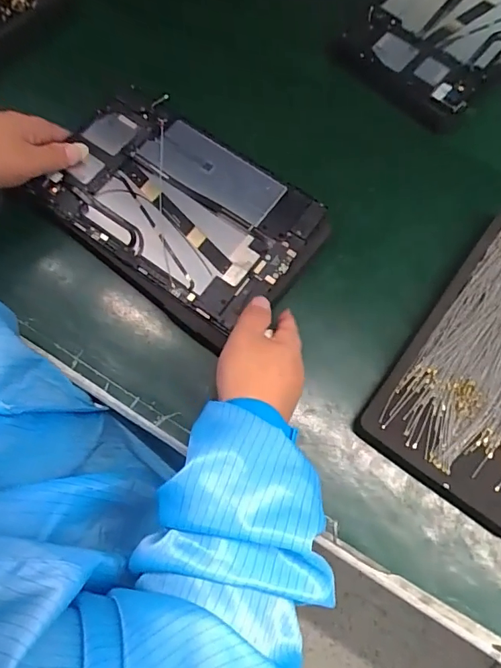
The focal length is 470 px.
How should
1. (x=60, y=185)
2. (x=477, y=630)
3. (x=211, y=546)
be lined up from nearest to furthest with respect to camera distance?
(x=211, y=546), (x=477, y=630), (x=60, y=185)

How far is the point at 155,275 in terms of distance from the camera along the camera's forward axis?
15.92 inches

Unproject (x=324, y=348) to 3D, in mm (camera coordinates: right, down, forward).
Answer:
(64, 13, 410)

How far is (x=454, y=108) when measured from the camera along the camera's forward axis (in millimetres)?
479

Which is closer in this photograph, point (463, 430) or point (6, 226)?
point (463, 430)

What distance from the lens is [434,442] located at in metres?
0.38

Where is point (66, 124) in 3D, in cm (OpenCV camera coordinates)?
(-17.1, -19.4, 43.8)

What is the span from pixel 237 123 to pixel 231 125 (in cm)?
1.2

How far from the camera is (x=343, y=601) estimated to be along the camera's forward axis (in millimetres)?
1024

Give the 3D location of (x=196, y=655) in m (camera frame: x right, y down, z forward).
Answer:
(-0.025, 0.151, 0.223)

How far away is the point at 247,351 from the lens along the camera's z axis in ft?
1.10

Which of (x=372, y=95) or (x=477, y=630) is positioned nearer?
(x=477, y=630)

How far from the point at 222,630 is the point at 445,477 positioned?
21.4 cm

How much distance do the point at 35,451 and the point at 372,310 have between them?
0.944 ft

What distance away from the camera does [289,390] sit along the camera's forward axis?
341 mm

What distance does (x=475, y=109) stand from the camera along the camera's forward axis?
47.7 cm

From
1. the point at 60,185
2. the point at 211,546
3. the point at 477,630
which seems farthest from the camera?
the point at 60,185

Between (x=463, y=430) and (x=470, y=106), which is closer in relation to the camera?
(x=463, y=430)

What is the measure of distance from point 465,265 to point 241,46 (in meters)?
0.36

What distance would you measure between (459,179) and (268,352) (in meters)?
0.34

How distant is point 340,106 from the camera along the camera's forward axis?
539mm

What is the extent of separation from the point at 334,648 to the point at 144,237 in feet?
3.27

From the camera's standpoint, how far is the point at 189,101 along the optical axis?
629 millimetres
